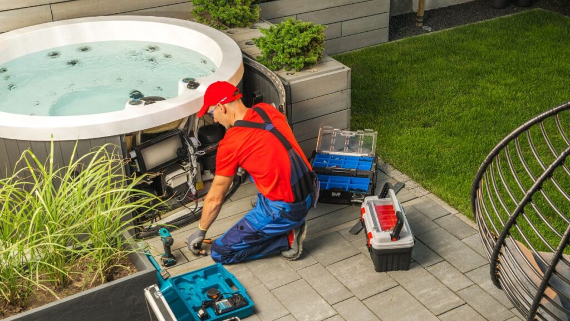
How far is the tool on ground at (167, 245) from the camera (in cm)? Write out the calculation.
Edge pixels: (164, 227), (169, 266)
Real span ≈ 24.7 cm
Span in the image = √((169 − 164)² + (266 − 227)²) = 39 px
Focal length ≈ 620 px
Distance = focal length × real span / span in the image = 620 × 24.7 / 39 = 392.7 cm
